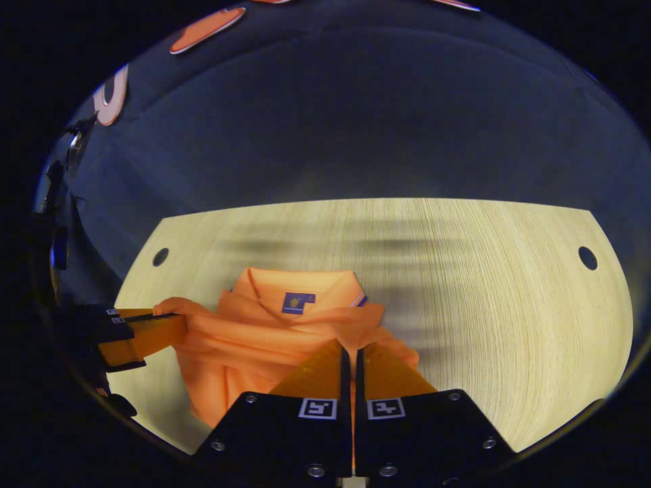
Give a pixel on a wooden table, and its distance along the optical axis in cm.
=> (489,285), 20.9 centimetres
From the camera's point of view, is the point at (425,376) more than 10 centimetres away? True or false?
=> true
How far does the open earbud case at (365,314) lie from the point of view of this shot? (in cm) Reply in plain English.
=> I can't tell, because I don't see any open earbud case.
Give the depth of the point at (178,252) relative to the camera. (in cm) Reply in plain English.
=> About 39.0 centimetres from the camera.
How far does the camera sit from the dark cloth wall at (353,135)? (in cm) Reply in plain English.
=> 24.2 centimetres or so.
